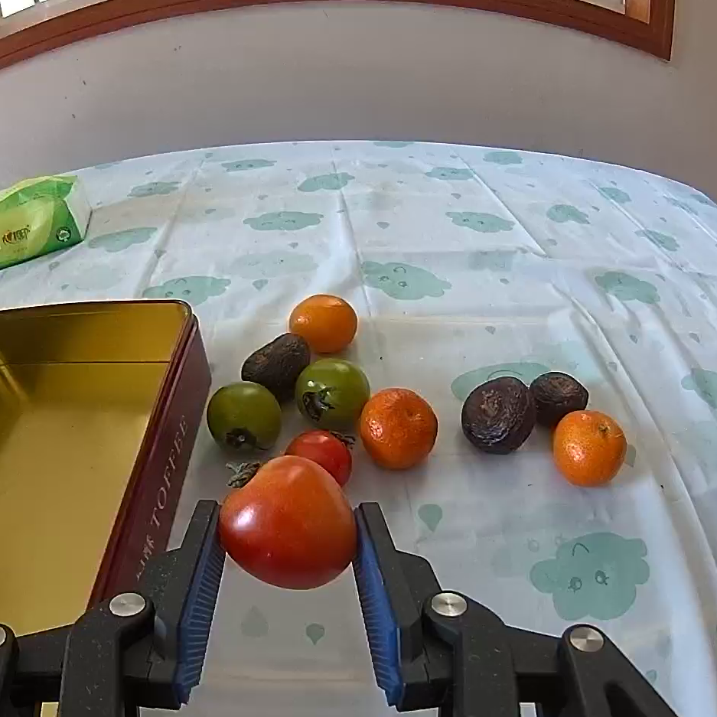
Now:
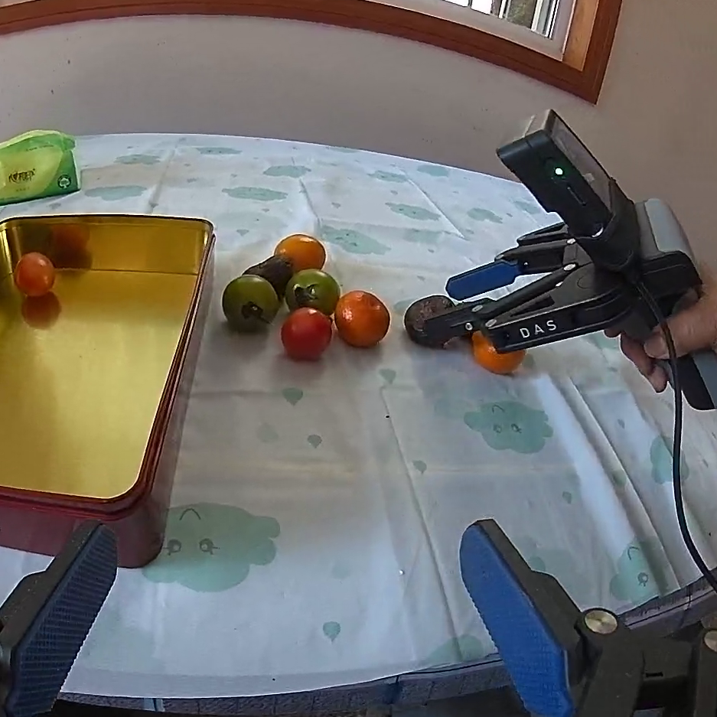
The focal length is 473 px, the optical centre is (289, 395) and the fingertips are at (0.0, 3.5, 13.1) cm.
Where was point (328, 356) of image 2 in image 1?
[351, 489]
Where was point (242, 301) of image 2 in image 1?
[227, 428]
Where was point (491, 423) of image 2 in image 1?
[568, 576]
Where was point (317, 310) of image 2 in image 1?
[329, 433]
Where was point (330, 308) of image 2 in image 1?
[351, 422]
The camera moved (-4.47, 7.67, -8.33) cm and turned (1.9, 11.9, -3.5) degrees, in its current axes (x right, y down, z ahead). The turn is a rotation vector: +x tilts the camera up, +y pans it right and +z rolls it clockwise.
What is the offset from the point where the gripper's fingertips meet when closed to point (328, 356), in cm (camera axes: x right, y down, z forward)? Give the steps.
Match in image 1: (351, 489)
Lens distortion: small
Without the rotation = (351, 489) rotated by (-1.9, -11.9, 3.5) degrees = (246, 506)
Parallax in y = 506 - 356 = 150 px
Pixels from centre = 506 - 395 = 111 px
Depth = (focal length * move down - pixels from centre * move ahead) / parallax = (473 * 7.67 - 111 * (-8.33)) / 150 = (3627.91 - (-924.63)) / 150 = 4552.54 / 150 = 30.4 cm
Right of the camera = (x - centre x) * depth / focal length = (328 - 289) * 30.4 / 473 = 2.5 cm
Down from the camera = (y - centre y) * depth / focal length = (356 - 395) * 30.4 / 473 = -2.5 cm
Offset = (right, down, depth) - fingertips = (2.5, -2.5, 30.4) - (0.0, 3.5, 13.1) = (2.5, -6.0, 17.3) cm
Between the fingers? no
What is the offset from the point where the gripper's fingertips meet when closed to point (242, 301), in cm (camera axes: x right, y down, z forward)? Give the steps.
Match in image 1: (227, 428)
Lens distortion: small
Without the rotation = (227, 428) rotated by (-1.9, -11.9, 3.5) degrees = (120, 439)
Parallax in y = 439 - 301 = 138 px
Pixels from centre = 439 - 395 = 44 px
Depth = (focal length * move down - pixels from centre * move ahead) / parallax = (473 * 7.67 - 44 * (-8.33)) / 138 = (3627.91 - (-366.52)) / 138 = 3994.43 / 138 = 28.9 cm
Right of the camera = (x - centre x) * depth / focal length = (242 - 289) * 28.9 / 473 = -2.9 cm
Down from the camera = (y - centre y) * depth / focal length = (301 - 395) * 28.9 / 473 = -5.7 cm
Offset = (right, down, depth) - fingertips = (-2.9, -5.7, 28.9) - (0.0, 3.5, 13.1) = (-2.9, -9.2, 15.8) cm
Between the fingers? no
